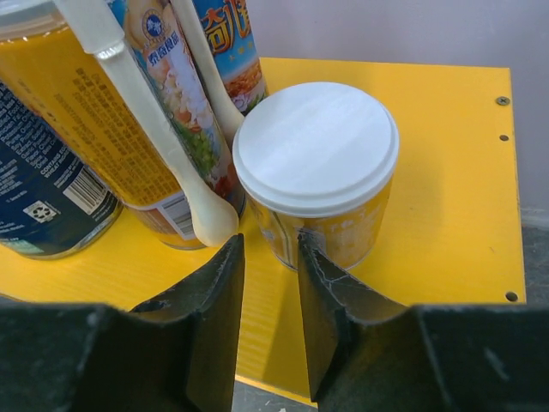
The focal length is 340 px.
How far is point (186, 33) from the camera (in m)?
0.148
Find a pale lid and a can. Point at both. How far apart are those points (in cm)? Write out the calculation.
Pale lid: pixel (315, 149), depth ~ 12.8 cm
Can: pixel (56, 208), depth ~ 18.1 cm
Difference across the image ~ 13.6 cm
Depth difference = 18.1 - 12.8 = 5.3 cm
Total distance = sqrt(difference across the image**2 + depth difference**2) = sqrt(13.6**2 + 5.3**2) = 14.6 cm
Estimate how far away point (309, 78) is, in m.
0.264
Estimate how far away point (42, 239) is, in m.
0.189
